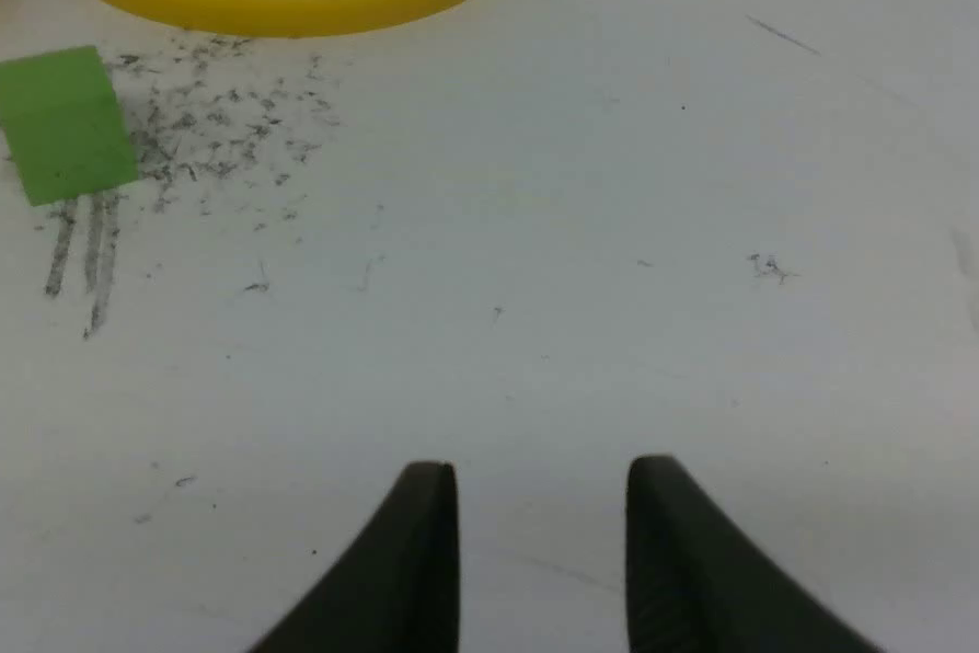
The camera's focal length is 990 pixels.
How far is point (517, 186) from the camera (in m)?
0.343
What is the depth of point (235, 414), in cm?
26.7
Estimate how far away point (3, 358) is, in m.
0.278
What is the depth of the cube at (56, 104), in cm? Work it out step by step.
Real size ~ 4.6 cm
Edge pixels: (40, 55), (86, 193)
Size in pixels = sqrt((86 - 40)**2 + (193 - 55)**2) = 145 px
Depth = focal length * real size / size in pixels = 990 * 4.6 / 145 = 31.4 cm
